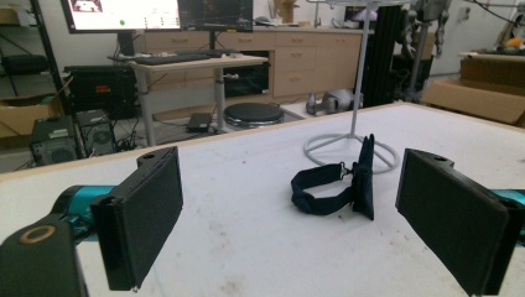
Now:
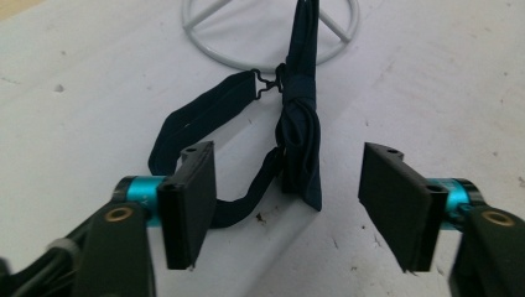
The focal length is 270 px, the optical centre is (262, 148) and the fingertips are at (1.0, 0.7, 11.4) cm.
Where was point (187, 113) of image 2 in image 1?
[307, 171]
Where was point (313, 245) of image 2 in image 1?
[369, 231]
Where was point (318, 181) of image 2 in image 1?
[372, 206]
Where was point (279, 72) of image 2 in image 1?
[353, 165]
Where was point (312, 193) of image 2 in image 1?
[369, 209]
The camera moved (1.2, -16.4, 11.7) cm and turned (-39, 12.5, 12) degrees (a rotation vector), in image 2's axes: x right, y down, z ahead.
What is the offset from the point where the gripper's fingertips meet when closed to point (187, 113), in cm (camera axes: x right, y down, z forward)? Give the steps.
In image 1: (307, 171)
Lens distortion: small
Corrected for the turn = (307, 171) rotated by (39, -12.5, -12) degrees = (231, -39)
Parallax in y = -39 - 113 = -152 px
Pixels from centre = -39 - 148 = -187 px
Depth = (focal length × move down - pixels from centre × move ahead) / parallax = (270 × (-16.4) - (-187) × 11.7) / (-152) = (-4428 - (-2187.9)) / (-152) = -2240.1 / (-152) = 14.7 cm
Right of the camera = (x - centre x) × depth / focal length = (187 - 262) × 14.7 / 270 = -4.1 cm
Down from the camera = (y - centre y) × depth / focal length = (113 - 148) × 14.7 / 270 = -1.9 cm
From the fingertips = (right, down, depth) - fingertips = (-4.1, -1.9, 14.7) - (1.0, 0.7, 11.4) = (-5.1, -2.6, 3.3) cm
Would the fingertips close on that exact spot? no
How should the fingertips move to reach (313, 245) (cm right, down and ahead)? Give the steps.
In image 1: (369, 231)
Lens distortion: small
Corrected for the turn = (369, 231) rotated by (39, -12.5, -12) degrees = (302, 22)
Parallax in y = 22 - 245 = -223 px
Pixels from centre = 22 - 148 = -126 px
Depth = (focal length × move down - pixels from centre × move ahead) / parallax = (270 × (-16.4) - (-126) × 11.7) / (-223) = (-4428 - (-1474.2)) / (-223) = -2953.8 / (-223) = 13.2 cm
Right of the camera = (x - centre x) × depth / focal length = (313 - 262) × 13.2 / 270 = 2.5 cm
Down from the camera = (y - centre y) × depth / focal length = (245 - 148) × 13.2 / 270 = 4.7 cm
From the fingertips = (right, down, depth) - fingertips = (2.5, 4.7, 13.2) - (1.0, 0.7, 11.4) = (1.5, 4.0, 1.8) cm
Would the fingertips close on that exact spot? no
